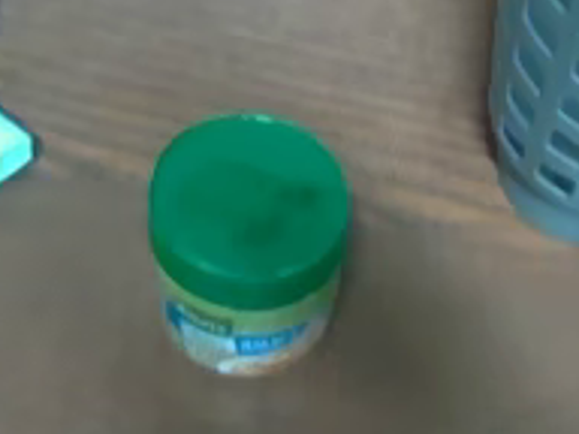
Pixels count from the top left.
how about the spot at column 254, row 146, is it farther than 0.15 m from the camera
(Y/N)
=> Y
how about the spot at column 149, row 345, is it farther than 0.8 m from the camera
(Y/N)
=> N
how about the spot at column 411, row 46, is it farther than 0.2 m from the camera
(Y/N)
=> Y
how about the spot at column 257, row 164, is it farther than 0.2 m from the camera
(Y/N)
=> Y
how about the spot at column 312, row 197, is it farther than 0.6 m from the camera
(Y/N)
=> N
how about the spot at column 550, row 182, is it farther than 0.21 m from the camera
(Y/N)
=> Y
